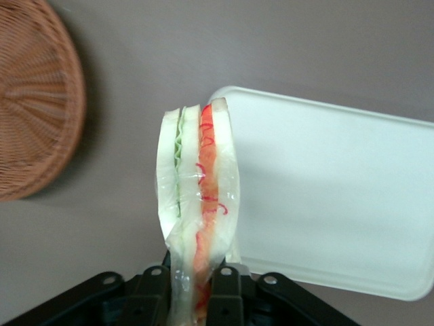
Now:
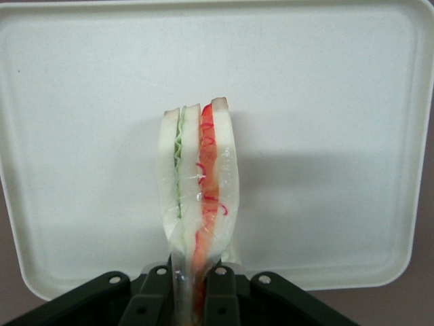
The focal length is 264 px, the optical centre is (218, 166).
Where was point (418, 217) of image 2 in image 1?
out of view
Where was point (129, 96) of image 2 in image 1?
[284, 148]
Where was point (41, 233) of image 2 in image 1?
hidden
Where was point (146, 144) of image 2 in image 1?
[286, 179]
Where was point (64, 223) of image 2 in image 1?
hidden
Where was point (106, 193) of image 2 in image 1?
[251, 202]
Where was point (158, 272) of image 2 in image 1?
on the gripper
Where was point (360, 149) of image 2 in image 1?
[416, 211]
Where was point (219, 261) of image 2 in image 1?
on the gripper
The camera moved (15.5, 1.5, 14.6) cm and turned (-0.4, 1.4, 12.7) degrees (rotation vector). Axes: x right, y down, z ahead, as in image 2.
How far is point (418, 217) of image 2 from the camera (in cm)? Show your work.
Match in image 1: out of view, so can't triangulate
Estimated depth ≈ 26.1 cm
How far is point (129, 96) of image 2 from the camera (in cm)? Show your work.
Match in image 1: (284, 148)
Lens distortion: small
With the camera's turn undone = (284, 148) rotated by (0.4, -1.4, -12.7) degrees = (272, 133)
Disparity in x = 272 - 129 = 143 px
Pixels from centre = 272 - 218 = 54 px
Depth = (focal length * move right - pixels from centre * move ahead) / disparity = (264 * 15.5 - 54 * 14.6) / 143 = (4092 - 788.4) / 143 = 3303.6 / 143 = 23.1 cm
